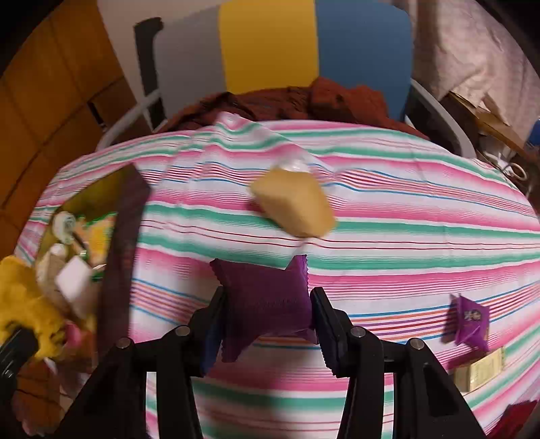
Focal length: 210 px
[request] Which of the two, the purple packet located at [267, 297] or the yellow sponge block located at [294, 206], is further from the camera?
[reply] yellow sponge block
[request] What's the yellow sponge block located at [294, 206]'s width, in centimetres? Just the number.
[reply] 8.1
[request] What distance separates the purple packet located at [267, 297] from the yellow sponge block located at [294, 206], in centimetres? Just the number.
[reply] 9.0
